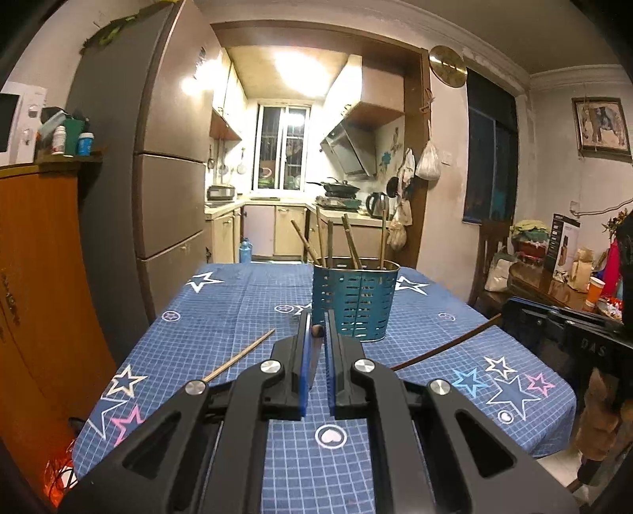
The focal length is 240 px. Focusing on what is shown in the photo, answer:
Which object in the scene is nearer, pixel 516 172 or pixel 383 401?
pixel 383 401

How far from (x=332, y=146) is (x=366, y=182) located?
0.712 metres

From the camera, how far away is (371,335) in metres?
0.429

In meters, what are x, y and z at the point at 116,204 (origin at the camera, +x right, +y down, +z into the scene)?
(-0.682, -0.194, 0.592)

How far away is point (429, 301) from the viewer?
24.15 inches

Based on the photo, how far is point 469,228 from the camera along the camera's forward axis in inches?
61.62

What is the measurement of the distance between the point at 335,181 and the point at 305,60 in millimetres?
1415

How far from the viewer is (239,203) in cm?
262.9

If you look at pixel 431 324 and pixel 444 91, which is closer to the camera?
pixel 431 324

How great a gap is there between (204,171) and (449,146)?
1.536m

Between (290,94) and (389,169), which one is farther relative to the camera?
(290,94)

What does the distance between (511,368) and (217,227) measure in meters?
1.830

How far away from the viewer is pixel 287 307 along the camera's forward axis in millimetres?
533

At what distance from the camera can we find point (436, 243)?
5.051 feet

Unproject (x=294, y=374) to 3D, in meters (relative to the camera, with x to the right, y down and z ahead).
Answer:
(-0.008, 0.039, 0.078)

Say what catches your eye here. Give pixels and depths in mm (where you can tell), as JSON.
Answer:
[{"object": "desk", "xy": [237, 301], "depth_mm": 553}, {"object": "holder", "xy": [354, 301], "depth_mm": 404}, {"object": "dark chopstick", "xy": [446, 346]}]

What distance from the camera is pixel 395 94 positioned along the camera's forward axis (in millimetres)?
1458

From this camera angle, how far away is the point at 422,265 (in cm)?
156.7
